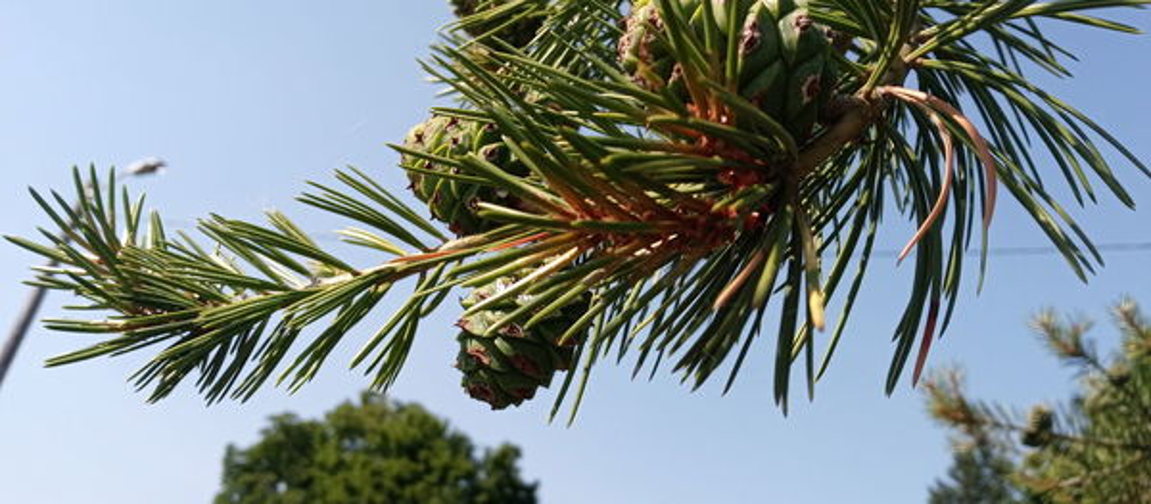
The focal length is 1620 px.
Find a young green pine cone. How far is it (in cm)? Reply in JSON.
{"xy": [511, 347], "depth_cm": 53.7}
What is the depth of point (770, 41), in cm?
42.9
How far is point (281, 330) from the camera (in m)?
0.54
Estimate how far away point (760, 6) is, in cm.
43.4
